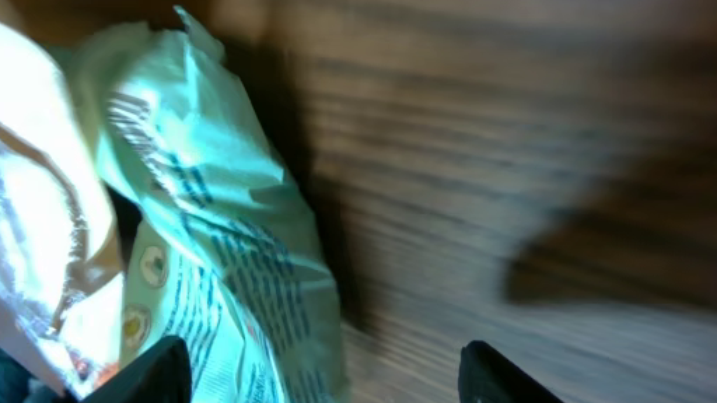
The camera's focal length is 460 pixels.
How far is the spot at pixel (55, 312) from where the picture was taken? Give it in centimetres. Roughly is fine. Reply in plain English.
Looks like 11 centimetres.

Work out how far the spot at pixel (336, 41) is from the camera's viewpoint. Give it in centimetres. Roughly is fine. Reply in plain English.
Around 9 centimetres.

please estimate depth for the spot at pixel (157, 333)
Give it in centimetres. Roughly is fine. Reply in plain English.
It's roughly 12 centimetres from the lens.

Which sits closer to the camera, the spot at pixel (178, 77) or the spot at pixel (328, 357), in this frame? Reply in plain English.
Looks like the spot at pixel (178, 77).

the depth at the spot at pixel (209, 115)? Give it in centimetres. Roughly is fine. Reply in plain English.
About 9 centimetres.

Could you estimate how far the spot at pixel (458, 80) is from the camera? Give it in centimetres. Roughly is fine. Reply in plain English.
Maybe 8 centimetres.

